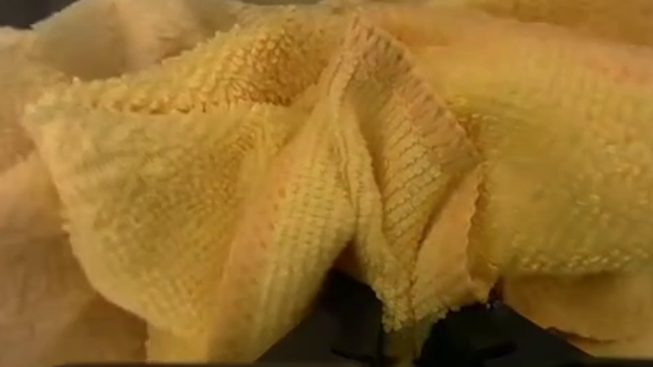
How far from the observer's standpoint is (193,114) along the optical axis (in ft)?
0.285

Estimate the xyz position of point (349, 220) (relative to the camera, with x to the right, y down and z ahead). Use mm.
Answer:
(4, 6, 80)

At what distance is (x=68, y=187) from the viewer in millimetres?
81

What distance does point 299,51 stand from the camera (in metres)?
0.091

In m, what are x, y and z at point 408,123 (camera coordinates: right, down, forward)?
(0.015, -0.011, 0.083)

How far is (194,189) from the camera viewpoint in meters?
0.086

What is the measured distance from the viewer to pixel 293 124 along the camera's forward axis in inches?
3.51

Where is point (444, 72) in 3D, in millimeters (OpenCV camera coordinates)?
(22, -21, 85)

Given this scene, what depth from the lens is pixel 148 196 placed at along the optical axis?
0.084 meters

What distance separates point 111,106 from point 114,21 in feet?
0.110

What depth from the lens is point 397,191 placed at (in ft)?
0.266

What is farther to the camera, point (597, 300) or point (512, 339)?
point (597, 300)

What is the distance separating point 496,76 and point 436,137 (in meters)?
0.016

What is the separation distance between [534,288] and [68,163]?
91 millimetres

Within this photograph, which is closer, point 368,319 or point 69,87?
point 368,319

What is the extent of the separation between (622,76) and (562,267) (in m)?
0.037

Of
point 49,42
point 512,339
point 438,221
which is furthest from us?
point 49,42

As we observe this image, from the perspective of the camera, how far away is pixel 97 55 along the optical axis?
0.105m

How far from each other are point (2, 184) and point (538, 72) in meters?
0.101

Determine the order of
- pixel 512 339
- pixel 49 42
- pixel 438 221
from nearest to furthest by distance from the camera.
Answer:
pixel 512 339
pixel 438 221
pixel 49 42

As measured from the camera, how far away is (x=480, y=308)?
0.070 metres

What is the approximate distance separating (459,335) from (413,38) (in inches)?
2.25
